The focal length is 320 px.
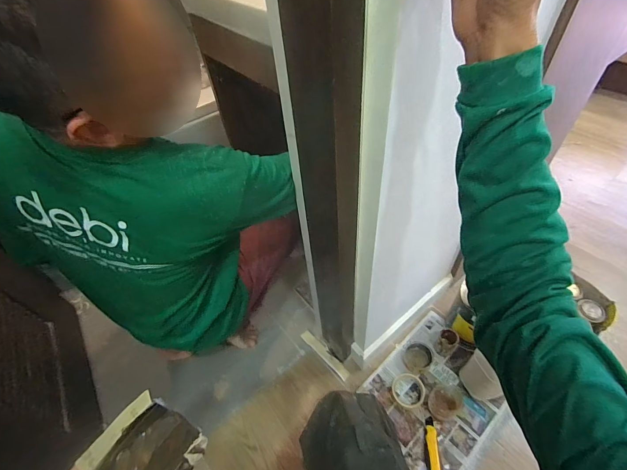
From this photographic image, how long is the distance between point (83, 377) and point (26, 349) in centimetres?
19.8

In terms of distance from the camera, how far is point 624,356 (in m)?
0.936

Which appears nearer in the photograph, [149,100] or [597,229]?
[149,100]

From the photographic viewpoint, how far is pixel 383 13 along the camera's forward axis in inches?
12.51

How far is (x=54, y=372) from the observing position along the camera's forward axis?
84.8cm

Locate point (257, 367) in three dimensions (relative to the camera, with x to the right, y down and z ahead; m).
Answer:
(-0.176, 0.425, 1.013)

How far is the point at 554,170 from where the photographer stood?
153.2 centimetres

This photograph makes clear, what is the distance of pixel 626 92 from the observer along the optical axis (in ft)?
6.217

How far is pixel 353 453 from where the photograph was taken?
0.622m

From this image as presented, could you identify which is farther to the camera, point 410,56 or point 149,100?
point 149,100

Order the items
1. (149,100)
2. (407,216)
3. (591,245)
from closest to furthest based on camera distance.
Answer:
(149,100) → (407,216) → (591,245)

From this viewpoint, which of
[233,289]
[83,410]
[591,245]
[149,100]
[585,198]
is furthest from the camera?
[585,198]

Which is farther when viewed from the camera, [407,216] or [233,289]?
[233,289]

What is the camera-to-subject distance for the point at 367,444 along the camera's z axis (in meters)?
0.629

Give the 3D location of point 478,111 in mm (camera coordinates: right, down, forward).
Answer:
(146, -109, 282)

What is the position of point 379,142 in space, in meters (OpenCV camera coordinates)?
(0.086, -0.118, 0.411)

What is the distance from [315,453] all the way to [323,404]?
0.107 m

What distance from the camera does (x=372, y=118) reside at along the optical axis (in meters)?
0.398

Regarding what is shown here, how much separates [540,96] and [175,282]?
61.4cm

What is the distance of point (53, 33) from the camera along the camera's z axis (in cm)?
27.5

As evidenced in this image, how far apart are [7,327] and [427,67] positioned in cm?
106.3

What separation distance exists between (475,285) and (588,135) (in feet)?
6.283

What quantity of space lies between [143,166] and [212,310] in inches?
15.31
